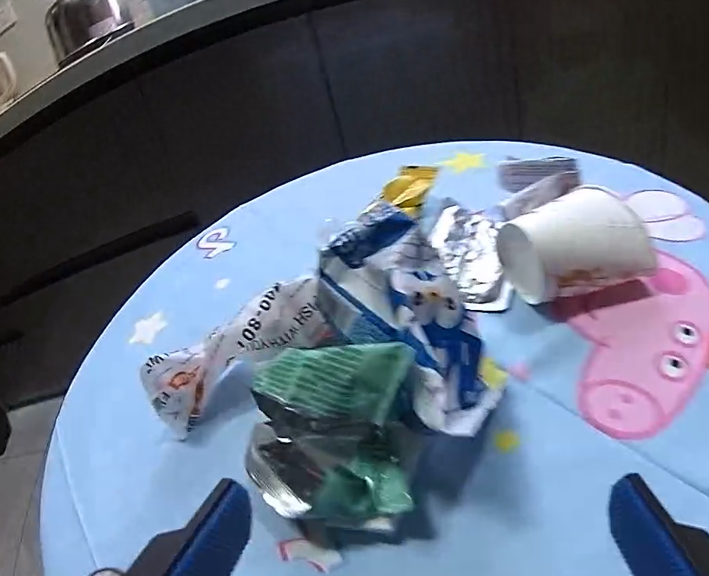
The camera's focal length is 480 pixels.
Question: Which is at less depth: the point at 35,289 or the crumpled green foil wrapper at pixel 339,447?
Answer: The crumpled green foil wrapper at pixel 339,447 is the nearer one.

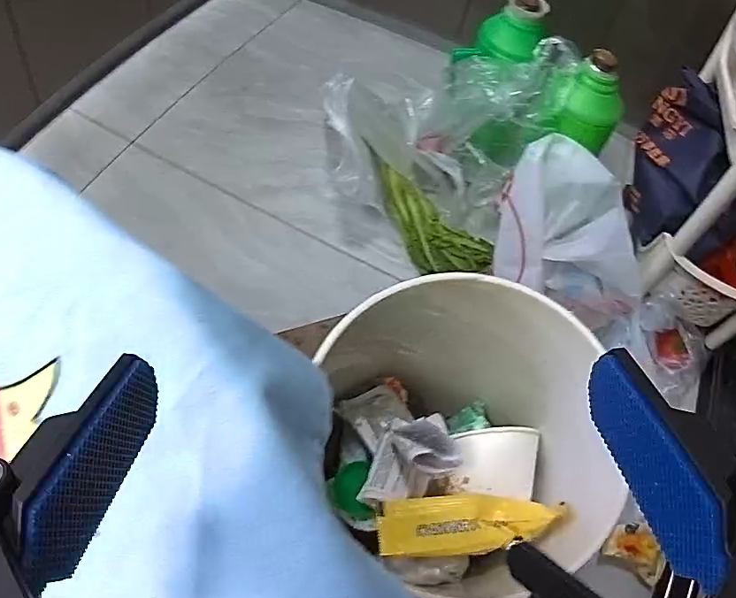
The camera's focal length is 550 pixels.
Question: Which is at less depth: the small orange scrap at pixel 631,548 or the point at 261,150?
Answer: The small orange scrap at pixel 631,548 is the nearer one.

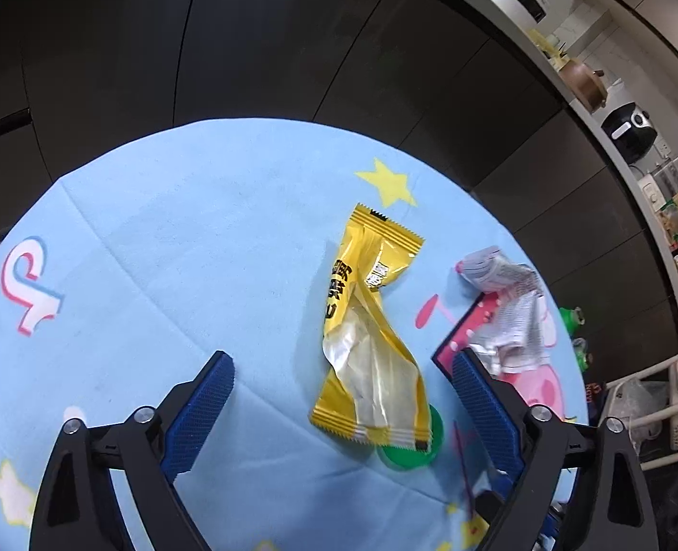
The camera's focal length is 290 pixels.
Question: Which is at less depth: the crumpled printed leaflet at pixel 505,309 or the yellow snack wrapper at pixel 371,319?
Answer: The yellow snack wrapper is the nearer one.

